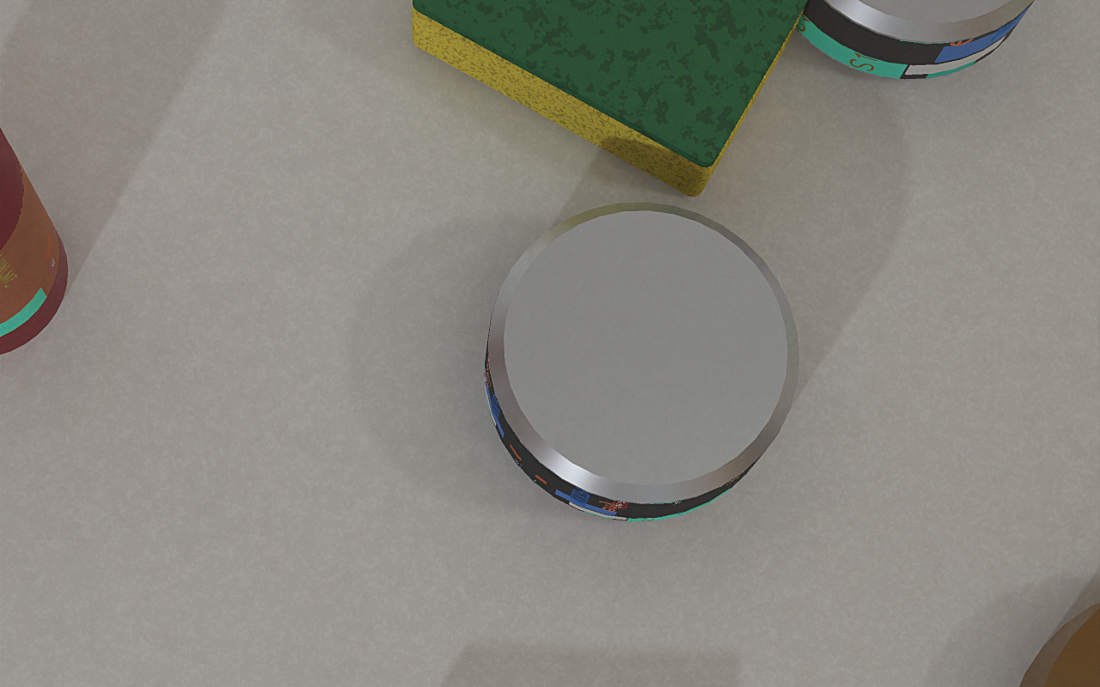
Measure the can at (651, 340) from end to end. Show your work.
Physical size ≈ 8.8 cm
Edges: (541, 488), (733, 232)
Size in pixels = √((733 - 541)² + (488 - 232)²) = 320 px
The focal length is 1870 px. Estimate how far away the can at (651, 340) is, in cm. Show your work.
Depth = focal length × physical size / size in pixels = 1870 × 8.8 / 320 = 51.4 cm
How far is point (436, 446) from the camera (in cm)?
52.8
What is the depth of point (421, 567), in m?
0.519
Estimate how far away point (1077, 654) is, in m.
0.501
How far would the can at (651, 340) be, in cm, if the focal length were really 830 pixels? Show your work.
Depth = focal length × physical size / size in pixels = 830 × 8.8 / 320 = 22.8 cm
